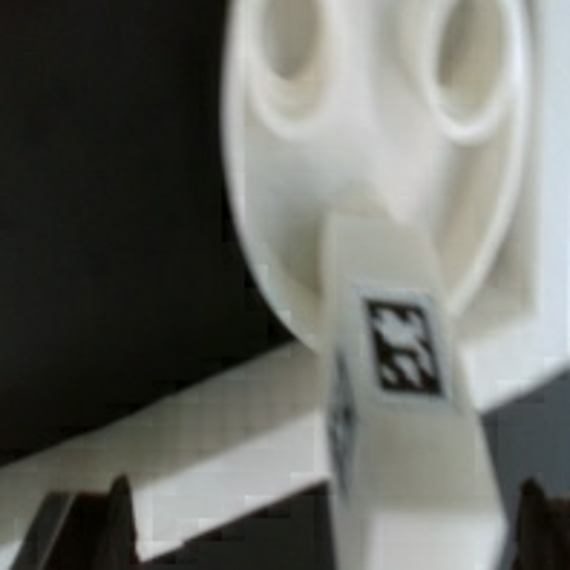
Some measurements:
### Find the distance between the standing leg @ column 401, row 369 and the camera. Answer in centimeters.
Roughly 13.3 centimeters

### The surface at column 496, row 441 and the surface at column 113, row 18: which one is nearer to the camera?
The surface at column 113, row 18

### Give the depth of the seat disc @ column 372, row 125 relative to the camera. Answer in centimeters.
Roughly 17.0 centimeters

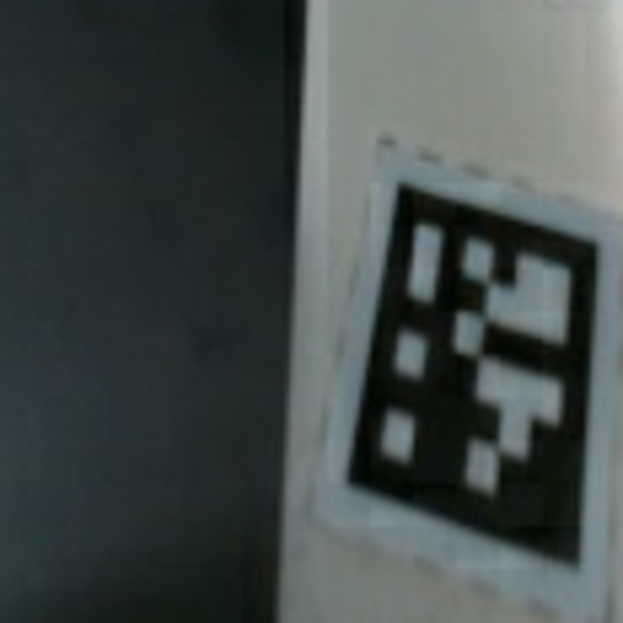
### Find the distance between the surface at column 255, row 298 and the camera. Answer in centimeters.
Roughly 22.5 centimeters

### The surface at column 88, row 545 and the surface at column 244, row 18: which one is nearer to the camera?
The surface at column 244, row 18

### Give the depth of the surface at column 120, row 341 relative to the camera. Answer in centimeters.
Roughly 23.3 centimeters

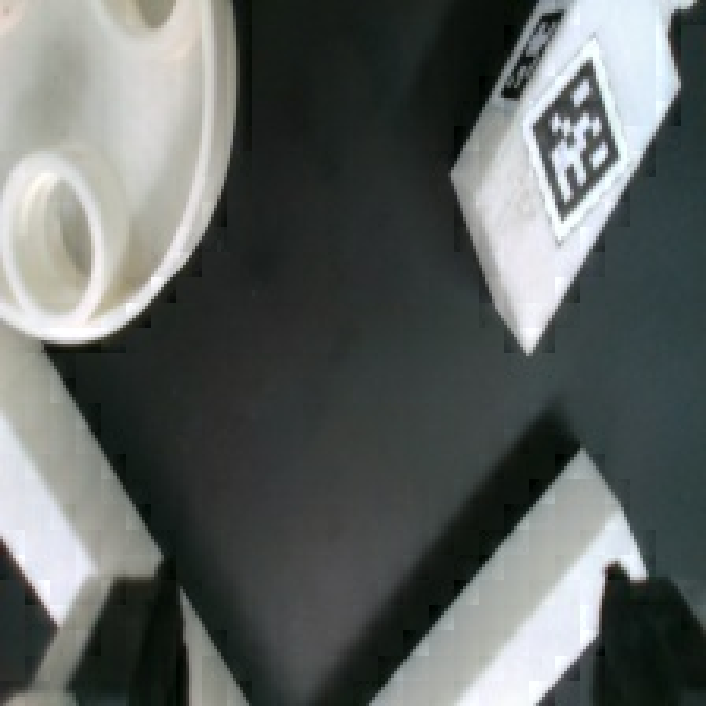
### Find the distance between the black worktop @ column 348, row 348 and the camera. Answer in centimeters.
Roughly 19.5 centimeters

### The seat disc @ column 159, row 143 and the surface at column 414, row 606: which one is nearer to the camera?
The seat disc @ column 159, row 143

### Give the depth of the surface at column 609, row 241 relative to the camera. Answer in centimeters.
Roughly 19.2 centimeters

